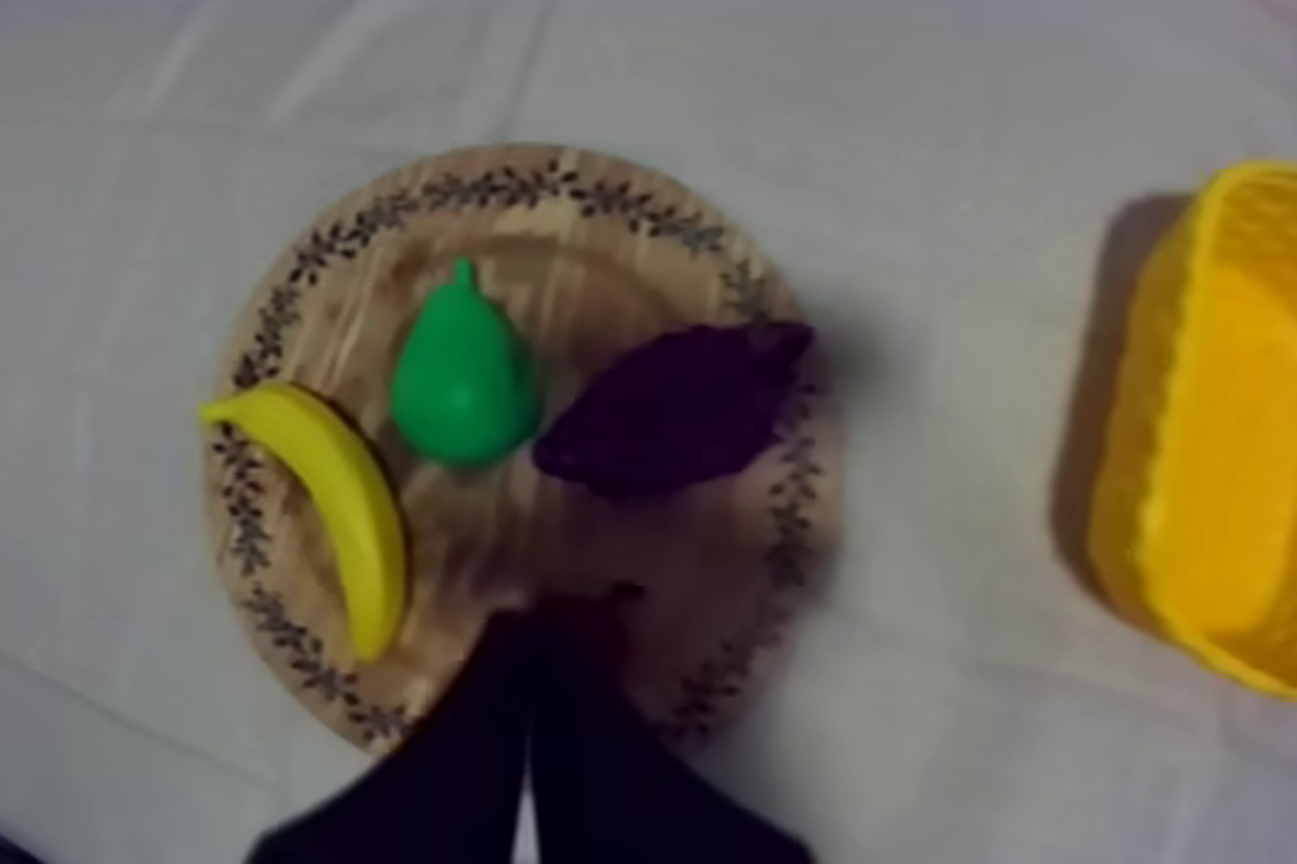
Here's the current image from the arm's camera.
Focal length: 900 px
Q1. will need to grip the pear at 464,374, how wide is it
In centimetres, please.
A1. That'd be about 6.5 cm.

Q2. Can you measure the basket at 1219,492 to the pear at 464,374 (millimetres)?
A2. Best guess: 377 mm.

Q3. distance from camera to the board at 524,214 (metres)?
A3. The camera is 0.425 m from the board at 524,214.

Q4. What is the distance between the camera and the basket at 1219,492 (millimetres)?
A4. Around 366 mm.

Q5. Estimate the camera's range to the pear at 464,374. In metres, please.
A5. Depth: 0.379 m.

